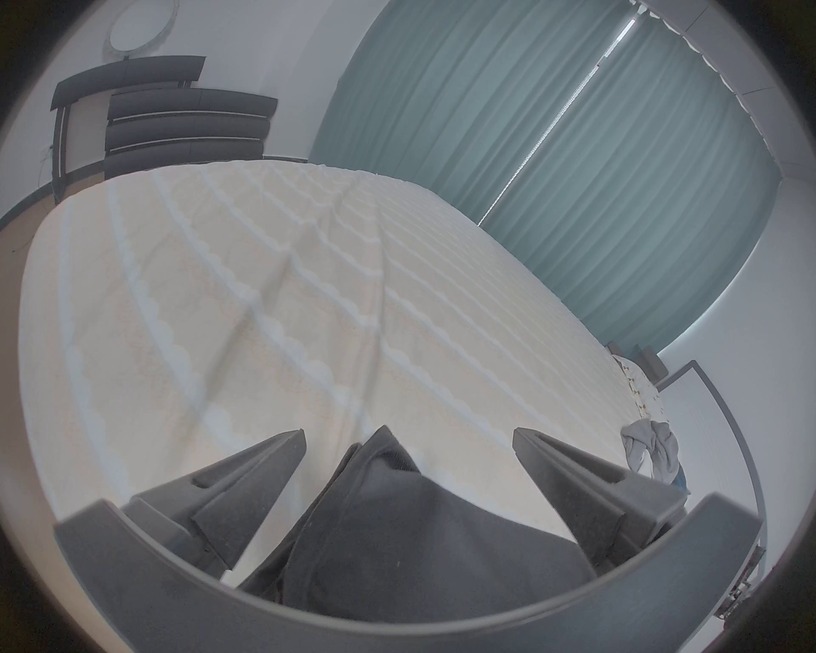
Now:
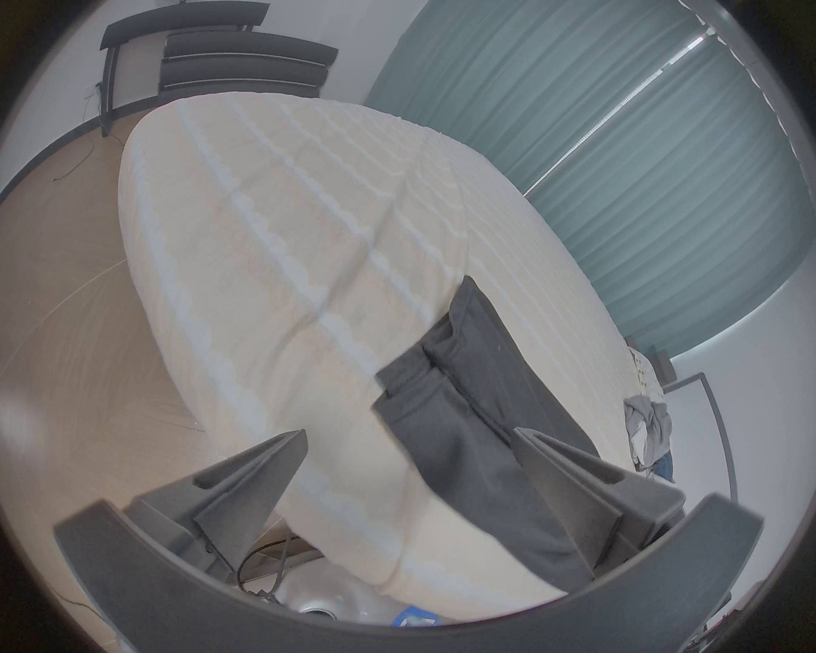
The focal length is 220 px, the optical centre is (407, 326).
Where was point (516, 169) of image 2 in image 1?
[466, 198]
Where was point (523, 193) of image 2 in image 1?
[476, 221]
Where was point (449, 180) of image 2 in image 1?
[370, 232]
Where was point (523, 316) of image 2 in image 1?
[475, 414]
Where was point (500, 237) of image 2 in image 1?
[441, 294]
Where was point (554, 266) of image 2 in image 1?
[518, 303]
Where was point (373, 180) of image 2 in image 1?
[241, 269]
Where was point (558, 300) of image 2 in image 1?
[527, 352]
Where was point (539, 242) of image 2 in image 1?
[496, 277]
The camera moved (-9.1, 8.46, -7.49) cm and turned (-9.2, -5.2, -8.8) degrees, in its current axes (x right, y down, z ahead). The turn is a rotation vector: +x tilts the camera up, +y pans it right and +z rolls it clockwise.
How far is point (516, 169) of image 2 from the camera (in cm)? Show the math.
Match in image 1: (466, 198)
Lens distortion: too large to triangulate
Depth: about 124.4 cm
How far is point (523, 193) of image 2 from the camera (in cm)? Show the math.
Match in image 1: (476, 221)
Lens distortion: too large to triangulate
Depth: about 130.5 cm
